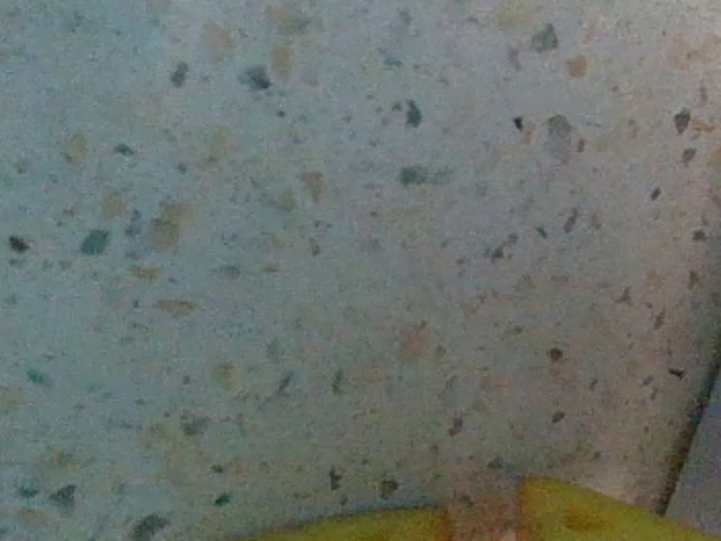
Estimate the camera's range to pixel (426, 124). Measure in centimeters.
Its depth is about 7.3cm.
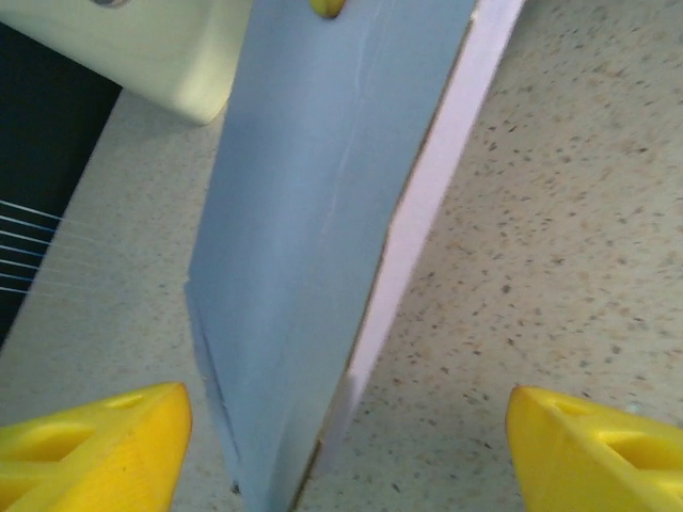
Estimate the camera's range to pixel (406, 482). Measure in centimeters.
Its depth is about 18.9cm.
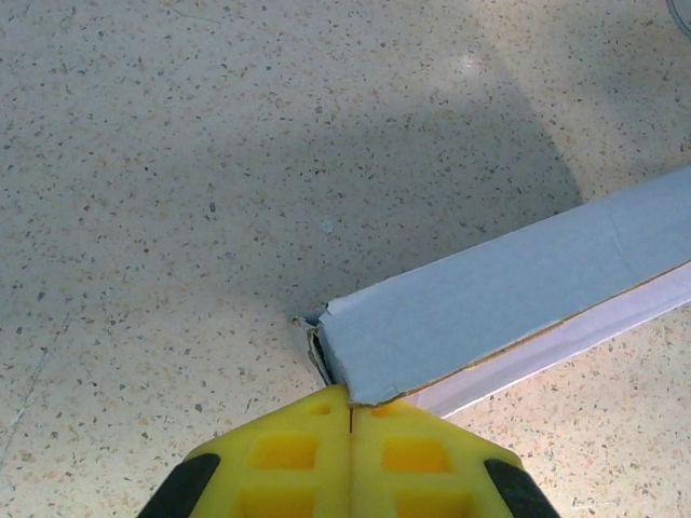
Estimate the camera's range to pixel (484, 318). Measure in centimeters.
Its depth is about 9.3cm.
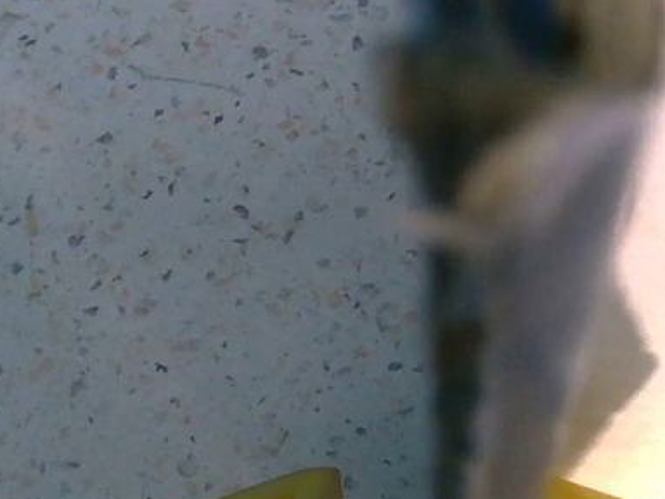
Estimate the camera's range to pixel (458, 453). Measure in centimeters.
Its depth is about 12.9cm.
